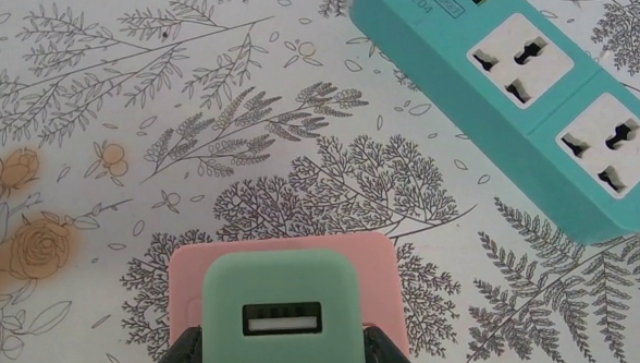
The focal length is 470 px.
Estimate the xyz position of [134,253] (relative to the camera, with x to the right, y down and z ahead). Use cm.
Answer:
(-8.2, 3.2, 20.0)

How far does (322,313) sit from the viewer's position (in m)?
0.076

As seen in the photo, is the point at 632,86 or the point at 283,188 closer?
the point at 283,188

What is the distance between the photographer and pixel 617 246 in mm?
220

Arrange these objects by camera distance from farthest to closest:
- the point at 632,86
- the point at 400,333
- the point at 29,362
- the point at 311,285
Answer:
1. the point at 632,86
2. the point at 29,362
3. the point at 400,333
4. the point at 311,285

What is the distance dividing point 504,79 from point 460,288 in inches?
3.55

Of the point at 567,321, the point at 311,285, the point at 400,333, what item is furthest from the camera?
the point at 567,321

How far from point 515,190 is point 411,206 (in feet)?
0.160

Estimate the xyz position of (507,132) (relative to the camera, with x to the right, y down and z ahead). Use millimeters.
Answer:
(78, -20, 204)

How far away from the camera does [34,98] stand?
0.707ft

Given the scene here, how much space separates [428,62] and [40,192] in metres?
0.185

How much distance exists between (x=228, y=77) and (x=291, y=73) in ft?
0.101

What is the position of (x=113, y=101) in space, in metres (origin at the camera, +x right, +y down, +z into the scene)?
(-0.100, -0.038, 0.218)

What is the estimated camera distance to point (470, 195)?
0.724 ft

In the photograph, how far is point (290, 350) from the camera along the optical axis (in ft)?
0.241

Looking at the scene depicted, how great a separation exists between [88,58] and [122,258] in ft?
0.334

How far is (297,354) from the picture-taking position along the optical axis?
73mm

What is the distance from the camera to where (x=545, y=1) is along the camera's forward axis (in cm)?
25.2

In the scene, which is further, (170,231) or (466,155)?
(466,155)

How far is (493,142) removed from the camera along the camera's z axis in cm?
21.6

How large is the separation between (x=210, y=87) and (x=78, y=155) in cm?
7.0

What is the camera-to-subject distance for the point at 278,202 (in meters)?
0.212

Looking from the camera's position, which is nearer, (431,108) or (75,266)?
(75,266)
